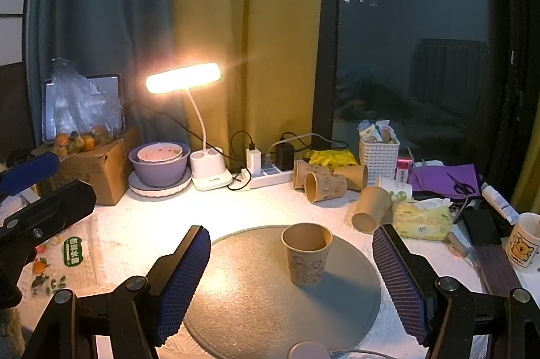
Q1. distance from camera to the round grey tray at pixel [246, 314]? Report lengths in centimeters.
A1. 33.3 cm.

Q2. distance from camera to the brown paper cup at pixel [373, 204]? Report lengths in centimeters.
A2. 51.8 cm.

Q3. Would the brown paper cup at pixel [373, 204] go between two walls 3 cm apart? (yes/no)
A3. No.

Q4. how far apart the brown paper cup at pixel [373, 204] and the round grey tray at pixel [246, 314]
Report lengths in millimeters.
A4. 316 mm.

